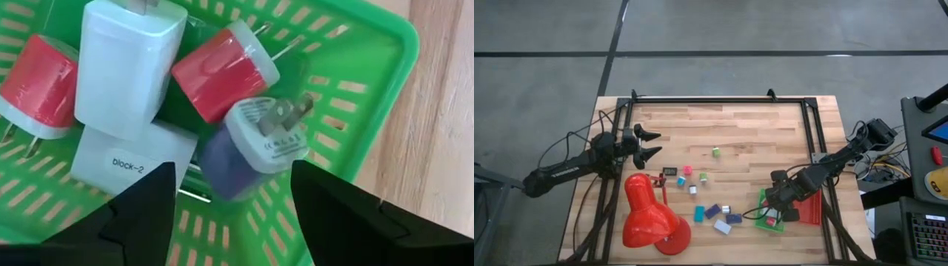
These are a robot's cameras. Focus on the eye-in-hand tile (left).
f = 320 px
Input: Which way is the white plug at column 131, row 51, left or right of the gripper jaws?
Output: left
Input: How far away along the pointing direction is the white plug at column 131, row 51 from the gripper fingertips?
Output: around 1.3 centimetres
